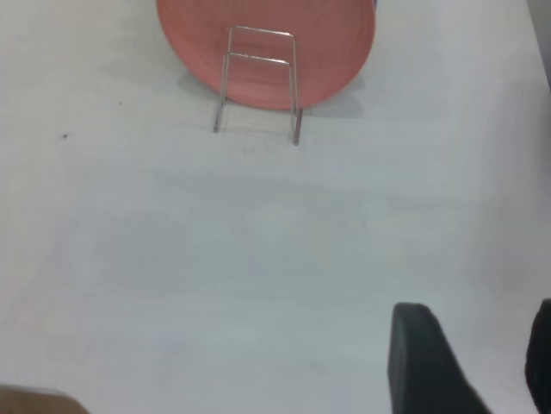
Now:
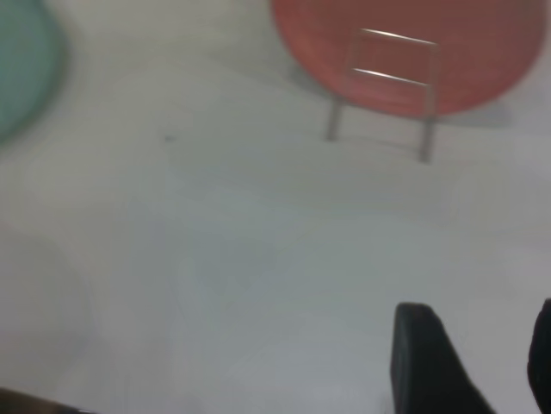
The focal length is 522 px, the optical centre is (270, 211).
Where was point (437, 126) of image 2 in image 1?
[306, 118]
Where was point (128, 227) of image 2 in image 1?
[25, 214]
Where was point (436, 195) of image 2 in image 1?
[309, 170]
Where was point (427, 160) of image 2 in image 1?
[298, 145]
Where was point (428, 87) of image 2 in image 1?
[294, 84]
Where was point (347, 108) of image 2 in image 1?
[229, 106]
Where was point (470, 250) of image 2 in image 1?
[339, 210]
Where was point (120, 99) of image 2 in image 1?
[15, 105]
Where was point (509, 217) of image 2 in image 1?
[367, 183]
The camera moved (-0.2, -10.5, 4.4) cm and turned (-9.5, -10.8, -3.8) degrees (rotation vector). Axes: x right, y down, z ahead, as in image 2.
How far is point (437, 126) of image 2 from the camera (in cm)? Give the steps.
Same point in image 1: (306, 118)
Lens distortion: small
With the camera's turn undone = (306, 118) rotated by (9.5, 10.8, 3.8) degrees = (421, 26)
Disparity in y = 26 - 126 = -100 px
Pixels from centre = 26 - 211 = -185 px
Depth = (focal length × move down - pixels from centre × move ahead) / disparity = (522 × (-10.5) - (-185) × 4.4) / (-100) = (-5481 - (-814)) / (-100) = -4667 / (-100) = 46.7 cm
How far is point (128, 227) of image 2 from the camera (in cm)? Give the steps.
Same point in image 1: (25, 214)
Lens distortion: small
With the camera's turn undone = (25, 214) rotated by (9.5, 10.8, 3.8) degrees = (137, 117)
Disparity in y = 117 - 227 = -110 px
Pixels from centre = 117 - 211 = -94 px
Depth = (focal length × move down - pixels from centre × move ahead) / disparity = (522 × (-10.5) - (-94) × 4.4) / (-110) = (-5481 - (-413.6)) / (-110) = -5067.4 / (-110) = 46.1 cm
